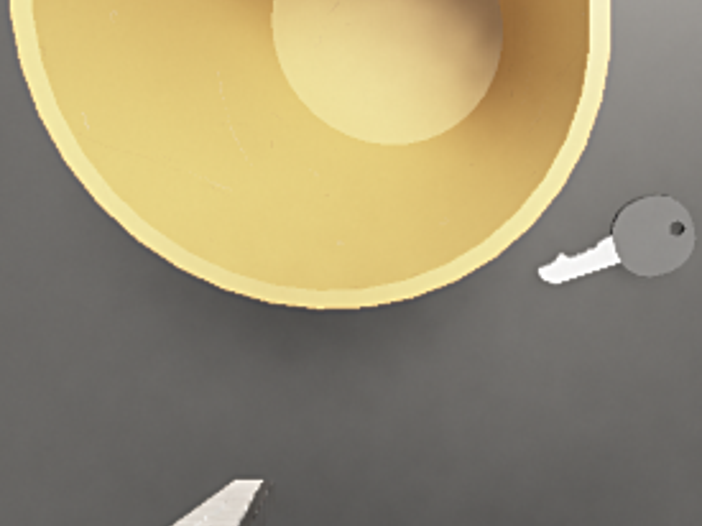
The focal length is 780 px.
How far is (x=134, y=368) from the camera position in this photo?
231 millimetres

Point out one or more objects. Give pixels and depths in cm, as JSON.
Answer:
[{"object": "key", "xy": [634, 241], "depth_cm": 19.2}]

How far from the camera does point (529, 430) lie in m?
0.216

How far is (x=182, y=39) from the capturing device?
0.160 m

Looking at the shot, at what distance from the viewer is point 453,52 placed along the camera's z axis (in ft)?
0.613

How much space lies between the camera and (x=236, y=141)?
6.49 inches
